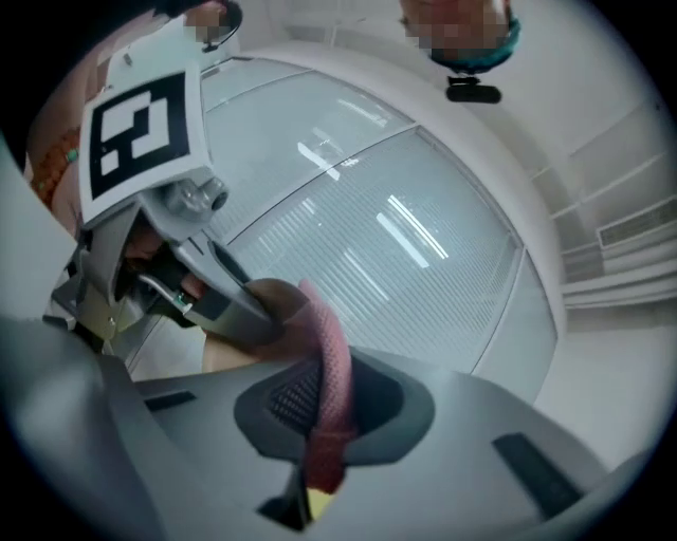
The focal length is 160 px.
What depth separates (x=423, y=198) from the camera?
24.97 inches

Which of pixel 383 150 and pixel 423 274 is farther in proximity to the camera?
pixel 383 150

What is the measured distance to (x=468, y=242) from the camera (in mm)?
625

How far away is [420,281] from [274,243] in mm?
546

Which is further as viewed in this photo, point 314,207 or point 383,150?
point 383,150

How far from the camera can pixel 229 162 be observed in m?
0.56

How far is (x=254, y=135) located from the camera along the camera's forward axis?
0.60m

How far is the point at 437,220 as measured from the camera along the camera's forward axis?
2.040ft

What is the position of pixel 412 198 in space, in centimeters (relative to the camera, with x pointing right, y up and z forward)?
(31.9, 30.9, 62.5)

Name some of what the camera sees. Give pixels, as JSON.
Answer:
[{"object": "folded strip", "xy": [333, 381]}]

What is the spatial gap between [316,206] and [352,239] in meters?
0.18

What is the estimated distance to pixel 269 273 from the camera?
504 millimetres

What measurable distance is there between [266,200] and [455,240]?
807 mm

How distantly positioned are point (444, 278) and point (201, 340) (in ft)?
3.11

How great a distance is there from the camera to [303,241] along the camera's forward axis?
53.6 centimetres

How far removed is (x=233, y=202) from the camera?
0.53 m

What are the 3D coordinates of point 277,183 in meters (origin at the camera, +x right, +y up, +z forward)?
(-0.238, 0.336, 0.558)
